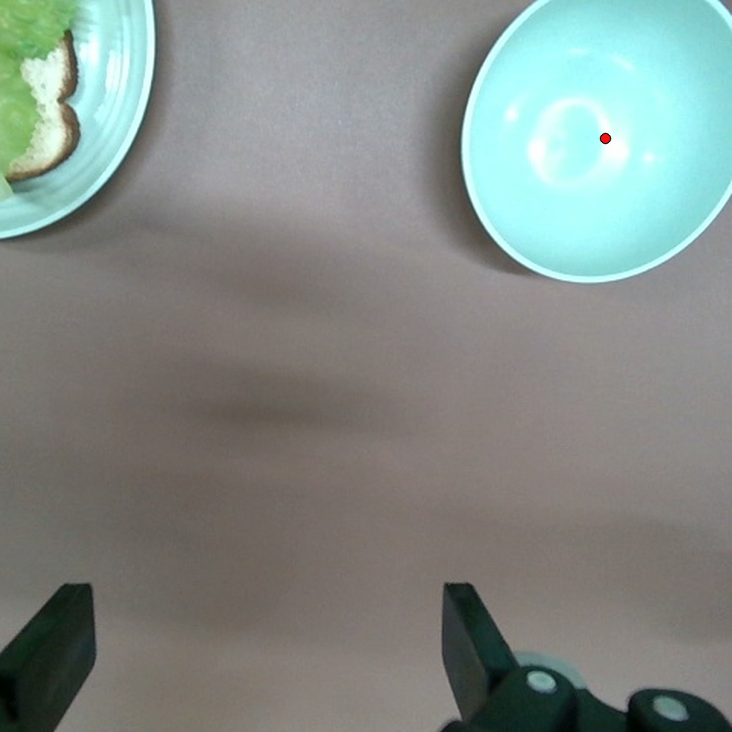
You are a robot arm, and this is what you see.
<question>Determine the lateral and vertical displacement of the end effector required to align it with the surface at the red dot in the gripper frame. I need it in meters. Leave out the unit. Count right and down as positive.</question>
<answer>0.166, -0.172</answer>
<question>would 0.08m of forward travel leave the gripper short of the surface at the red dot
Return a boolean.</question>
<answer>true</answer>
